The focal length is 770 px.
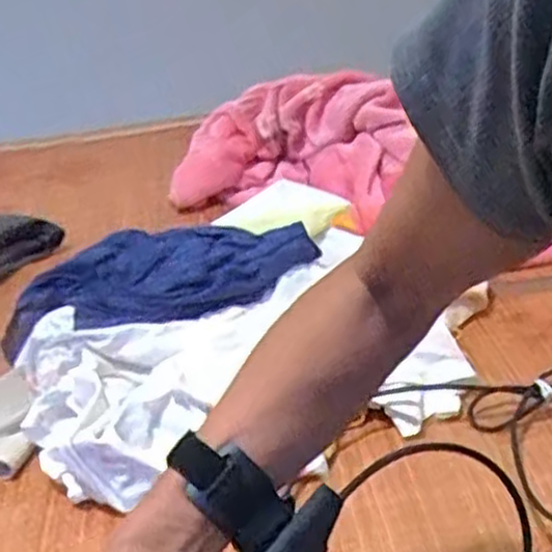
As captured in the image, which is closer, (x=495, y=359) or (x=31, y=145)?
(x=495, y=359)

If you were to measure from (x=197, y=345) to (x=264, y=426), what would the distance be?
14.40 inches

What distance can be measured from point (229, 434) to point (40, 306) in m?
0.436

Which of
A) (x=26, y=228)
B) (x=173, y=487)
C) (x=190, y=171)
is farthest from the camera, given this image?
(x=190, y=171)

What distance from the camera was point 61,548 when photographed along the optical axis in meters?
0.624

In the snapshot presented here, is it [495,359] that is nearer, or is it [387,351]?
[387,351]

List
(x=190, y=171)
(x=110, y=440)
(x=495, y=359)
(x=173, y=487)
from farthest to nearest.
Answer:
(x=190, y=171) > (x=495, y=359) > (x=110, y=440) > (x=173, y=487)

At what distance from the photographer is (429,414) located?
0.730m

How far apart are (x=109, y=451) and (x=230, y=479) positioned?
26.7cm

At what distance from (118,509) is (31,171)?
915 millimetres

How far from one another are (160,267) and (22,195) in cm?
69.9

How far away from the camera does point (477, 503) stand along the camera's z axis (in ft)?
2.084

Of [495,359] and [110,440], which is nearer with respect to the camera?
[110,440]

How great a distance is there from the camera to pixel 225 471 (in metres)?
0.395

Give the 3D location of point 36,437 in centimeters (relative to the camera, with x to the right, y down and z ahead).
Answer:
(-22.8, 15.4, 73.0)

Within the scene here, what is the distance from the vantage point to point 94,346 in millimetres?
732

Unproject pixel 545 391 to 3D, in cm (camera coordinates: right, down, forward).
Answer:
(24.4, 10.5, 72.1)

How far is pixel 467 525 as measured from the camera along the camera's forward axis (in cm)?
62.2

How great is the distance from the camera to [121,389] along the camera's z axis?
0.724 metres

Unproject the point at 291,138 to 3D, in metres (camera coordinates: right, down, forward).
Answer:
(0.023, -0.215, 1.208)

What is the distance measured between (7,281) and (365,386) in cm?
74.0

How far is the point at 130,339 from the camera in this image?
29.32 inches

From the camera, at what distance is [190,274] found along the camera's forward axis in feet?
2.627
